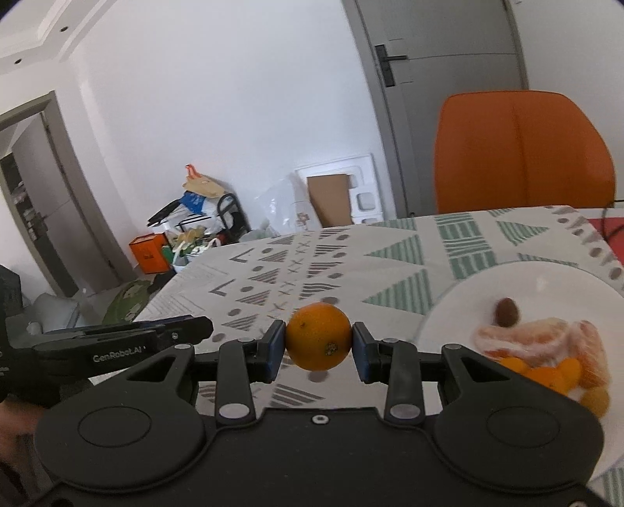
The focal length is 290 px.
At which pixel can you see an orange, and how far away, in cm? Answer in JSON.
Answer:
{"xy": [319, 336], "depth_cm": 12.0}

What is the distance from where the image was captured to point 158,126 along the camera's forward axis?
1.694m

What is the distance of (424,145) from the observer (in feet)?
4.635

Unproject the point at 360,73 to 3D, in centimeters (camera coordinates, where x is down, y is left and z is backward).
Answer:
(-95.5, -20.8, -128.5)

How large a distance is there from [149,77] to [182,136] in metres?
0.546

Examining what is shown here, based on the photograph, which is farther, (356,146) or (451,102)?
(356,146)

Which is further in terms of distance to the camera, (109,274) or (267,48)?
(109,274)

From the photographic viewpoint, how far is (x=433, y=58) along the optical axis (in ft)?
3.714

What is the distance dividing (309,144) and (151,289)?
1681mm

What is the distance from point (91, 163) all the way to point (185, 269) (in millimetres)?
2384

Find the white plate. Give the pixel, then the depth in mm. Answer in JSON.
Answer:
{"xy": [460, 312], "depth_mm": 222}

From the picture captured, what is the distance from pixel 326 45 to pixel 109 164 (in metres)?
2.030

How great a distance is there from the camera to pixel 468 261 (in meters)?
0.304

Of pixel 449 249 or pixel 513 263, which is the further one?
pixel 449 249

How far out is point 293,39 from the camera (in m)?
1.239

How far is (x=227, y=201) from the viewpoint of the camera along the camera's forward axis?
1797 millimetres

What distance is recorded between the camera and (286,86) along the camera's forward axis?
55.44 inches

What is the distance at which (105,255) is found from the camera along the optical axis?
226.6 cm

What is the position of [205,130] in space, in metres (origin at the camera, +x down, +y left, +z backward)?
(-0.826, 0.745, -1.658)
